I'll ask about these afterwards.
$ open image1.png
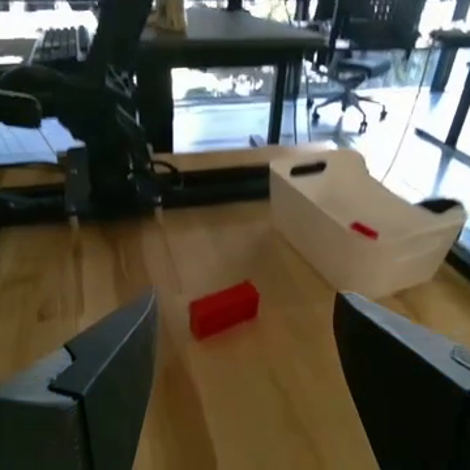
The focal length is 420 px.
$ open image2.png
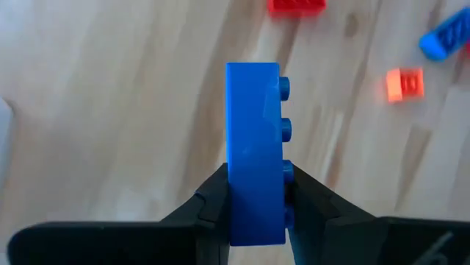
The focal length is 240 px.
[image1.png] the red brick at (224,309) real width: 1.4 inches.
